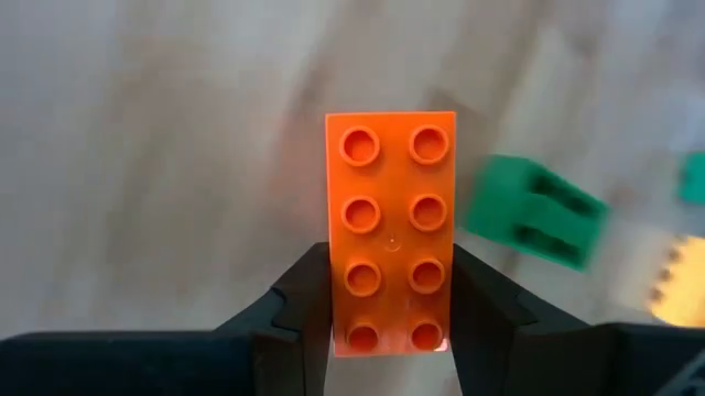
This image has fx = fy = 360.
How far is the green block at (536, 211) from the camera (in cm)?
14.0
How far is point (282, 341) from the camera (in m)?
0.05
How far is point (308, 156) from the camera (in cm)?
11.1
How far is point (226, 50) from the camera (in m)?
0.09
